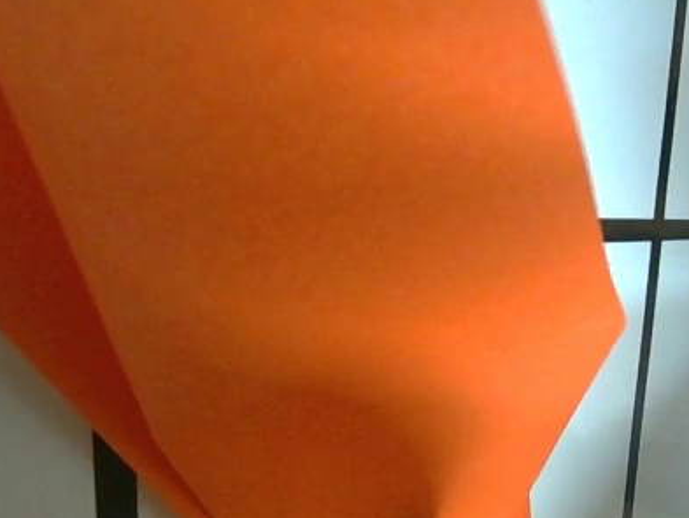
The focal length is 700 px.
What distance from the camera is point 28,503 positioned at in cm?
6.2

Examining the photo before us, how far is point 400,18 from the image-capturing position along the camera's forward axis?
7.5 cm

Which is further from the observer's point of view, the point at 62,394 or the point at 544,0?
the point at 544,0

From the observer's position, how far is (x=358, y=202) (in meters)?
0.07

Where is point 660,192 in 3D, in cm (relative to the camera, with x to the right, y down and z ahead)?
(5.8, -1.2, 12.5)

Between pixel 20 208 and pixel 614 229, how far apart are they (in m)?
0.09

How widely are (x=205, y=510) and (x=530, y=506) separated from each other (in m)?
0.06

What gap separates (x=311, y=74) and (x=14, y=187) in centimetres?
2.9

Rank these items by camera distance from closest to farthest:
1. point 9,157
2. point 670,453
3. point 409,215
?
point 9,157, point 409,215, point 670,453

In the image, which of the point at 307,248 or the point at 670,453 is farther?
the point at 670,453

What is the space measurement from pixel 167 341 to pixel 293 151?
0.071 feet

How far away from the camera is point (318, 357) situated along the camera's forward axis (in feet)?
0.24

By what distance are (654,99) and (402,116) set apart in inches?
2.58

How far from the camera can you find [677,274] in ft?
0.43

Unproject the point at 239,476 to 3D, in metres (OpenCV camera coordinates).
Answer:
(-0.011, 0.023, 0.072)

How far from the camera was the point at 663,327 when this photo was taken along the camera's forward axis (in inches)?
5.17

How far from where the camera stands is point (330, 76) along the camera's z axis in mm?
71

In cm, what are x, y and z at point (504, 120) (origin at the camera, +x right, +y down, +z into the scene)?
(2.0, -1.7, 8.8)

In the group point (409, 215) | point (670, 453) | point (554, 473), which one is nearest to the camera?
point (409, 215)

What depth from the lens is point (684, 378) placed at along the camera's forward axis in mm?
140

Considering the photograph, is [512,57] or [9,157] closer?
[9,157]

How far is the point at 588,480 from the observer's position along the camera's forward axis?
120 mm
